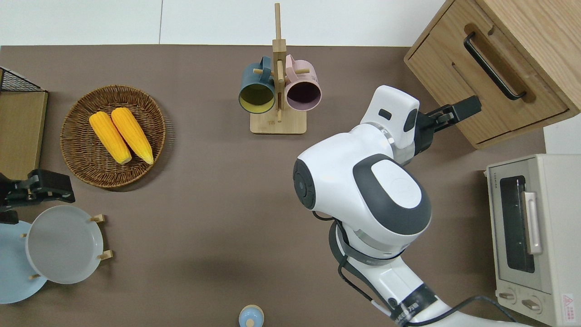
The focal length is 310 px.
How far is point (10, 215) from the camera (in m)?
0.501
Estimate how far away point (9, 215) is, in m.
0.499
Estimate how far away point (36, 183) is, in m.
0.425
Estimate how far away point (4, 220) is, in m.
0.487
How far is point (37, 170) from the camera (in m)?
0.433
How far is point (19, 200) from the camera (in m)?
0.437
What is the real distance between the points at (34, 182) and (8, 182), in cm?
2.6
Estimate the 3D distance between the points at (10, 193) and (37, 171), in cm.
4.0
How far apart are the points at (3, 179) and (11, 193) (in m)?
0.022
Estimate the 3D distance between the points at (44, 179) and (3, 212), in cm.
13.2
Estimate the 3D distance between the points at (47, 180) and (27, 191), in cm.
2.9
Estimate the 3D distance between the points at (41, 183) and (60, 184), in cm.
4.7
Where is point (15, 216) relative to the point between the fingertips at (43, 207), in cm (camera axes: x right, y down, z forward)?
-3.9, 1.4, -0.9
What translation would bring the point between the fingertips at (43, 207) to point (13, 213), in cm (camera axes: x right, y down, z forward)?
-4.2, 0.9, -0.9
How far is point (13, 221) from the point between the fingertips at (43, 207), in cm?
4.4
